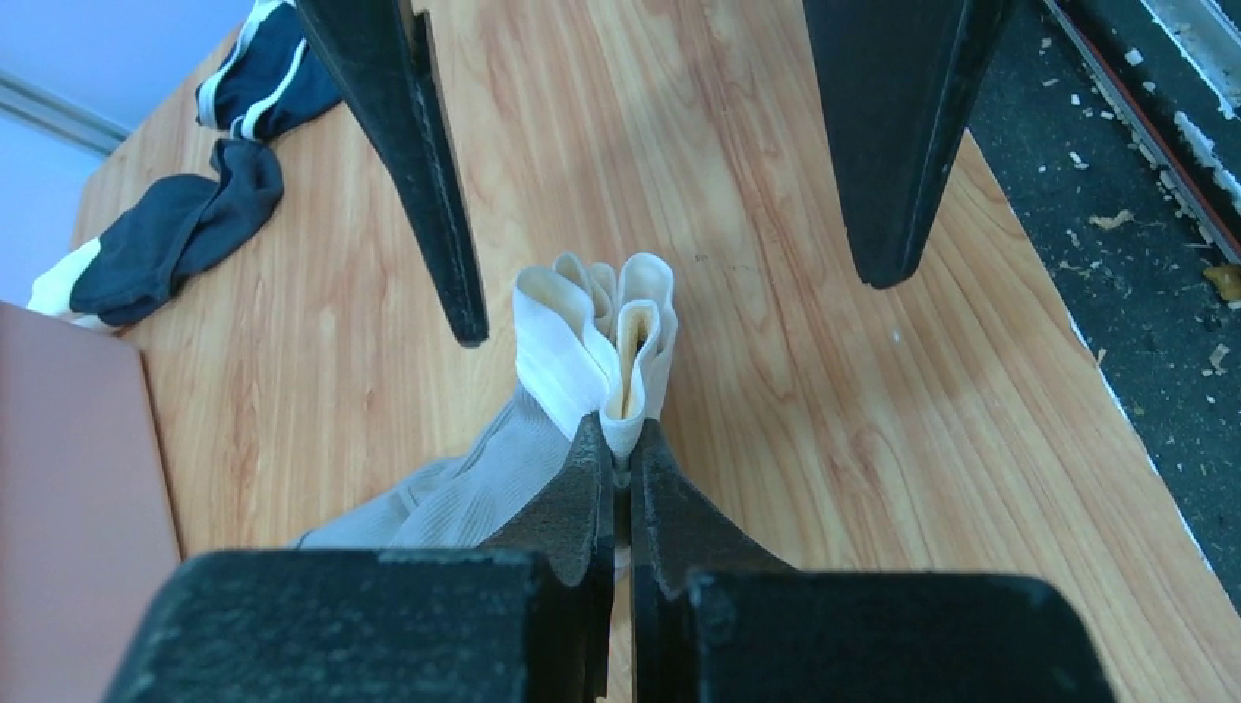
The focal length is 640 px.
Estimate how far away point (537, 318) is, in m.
0.153
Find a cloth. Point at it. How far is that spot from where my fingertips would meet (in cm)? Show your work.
Where the fingertips would meet: pixel (625, 432), depth ≈ 14.9 cm
Cloth: pixel (195, 216), depth ≈ 41.0 cm
Ahead = object depth - fingertip depth = 41.0 - 14.9 = 26.1 cm
Right of the fingertips ≈ -28.4 cm
Down from the fingertips ≈ -11.0 cm
Total distance = √(ahead² + right² + down²) = √(26.1² + (-28.4)² + (-11.0)²) = 40.1 cm
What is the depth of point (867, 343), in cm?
17.9
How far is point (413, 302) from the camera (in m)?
0.297
